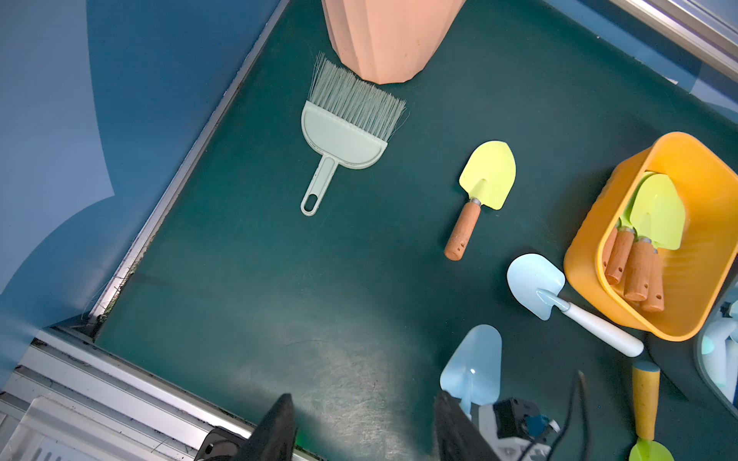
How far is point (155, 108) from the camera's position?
0.264 m

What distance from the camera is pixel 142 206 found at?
305 millimetres

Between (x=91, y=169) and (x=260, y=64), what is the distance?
22.6cm

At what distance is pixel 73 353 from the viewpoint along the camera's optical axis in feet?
0.968

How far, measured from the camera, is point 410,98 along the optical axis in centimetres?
36.9

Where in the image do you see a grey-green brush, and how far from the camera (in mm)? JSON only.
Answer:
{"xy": [347, 123], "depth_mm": 346}

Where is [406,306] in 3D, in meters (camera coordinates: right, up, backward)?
(0.055, -0.079, -0.343)

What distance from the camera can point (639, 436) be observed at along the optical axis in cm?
35.6

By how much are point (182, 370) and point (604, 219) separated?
0.549m

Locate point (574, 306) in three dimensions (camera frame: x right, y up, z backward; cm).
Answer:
(28.9, -8.1, -35.4)

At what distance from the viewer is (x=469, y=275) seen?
35.7 centimetres

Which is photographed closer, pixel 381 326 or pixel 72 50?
pixel 72 50

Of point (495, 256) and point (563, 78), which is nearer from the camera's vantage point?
point (495, 256)

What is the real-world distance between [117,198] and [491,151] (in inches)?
17.97

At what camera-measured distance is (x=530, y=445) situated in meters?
0.221

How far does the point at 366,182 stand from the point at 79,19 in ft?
0.902

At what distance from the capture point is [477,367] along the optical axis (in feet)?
1.028

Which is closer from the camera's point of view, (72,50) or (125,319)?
(72,50)
